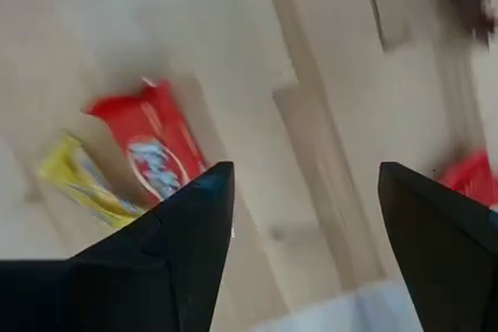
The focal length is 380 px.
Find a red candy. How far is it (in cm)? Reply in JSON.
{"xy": [142, 115], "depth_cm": 16.7}
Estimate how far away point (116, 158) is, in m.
0.180
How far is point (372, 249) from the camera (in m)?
0.212
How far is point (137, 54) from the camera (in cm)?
16.9
